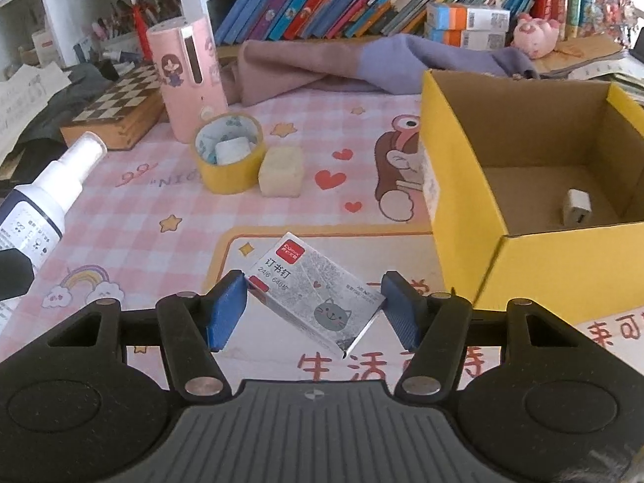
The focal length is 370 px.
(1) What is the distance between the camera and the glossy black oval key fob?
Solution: Not in the image.
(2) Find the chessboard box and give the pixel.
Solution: (119, 112)
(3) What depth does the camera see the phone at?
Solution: No phone in view.
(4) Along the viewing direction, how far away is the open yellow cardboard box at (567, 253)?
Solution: About 0.170 meters.
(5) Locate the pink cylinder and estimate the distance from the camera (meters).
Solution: (188, 74), 0.429 meters
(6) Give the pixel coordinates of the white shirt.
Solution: No white shirt in view.
